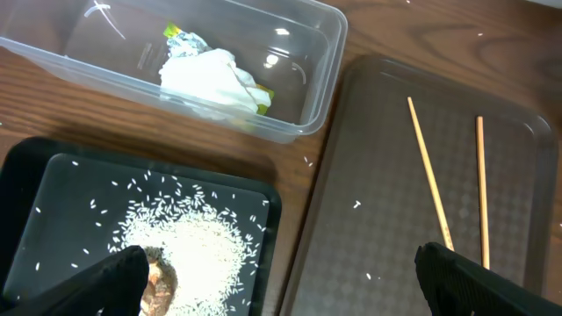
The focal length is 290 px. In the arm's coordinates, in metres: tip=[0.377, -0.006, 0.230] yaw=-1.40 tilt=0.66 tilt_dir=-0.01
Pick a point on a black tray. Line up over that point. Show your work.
Black tray: at (59, 175)
Where the gripper would land: (252, 227)
Gap right in the image ~ -0.214 m
Gap up in the image ~ 0.054 m
Image right, in the arm's axes = (cos(yaw), sin(yaw)) = (cos(-1.40), sin(-1.40)) = (0.170, -0.985)
Image up, in the arm's axes = (-sin(yaw), cos(yaw)) = (0.985, 0.170)
Move = gap right * image right + gap up * image up = -0.214 * (0.170, -0.985) + 0.054 * (0.985, 0.170) = (0.017, 0.220) m
Target = tip + move = (0.377, -0.006) + (0.017, 0.220) = (0.394, 0.214) m
Length of the move = sqrt(0.017**2 + 0.220**2) = 0.221 m
Lined up to begin with (within 0.02 m)? 0.221 >= 0.02, so no
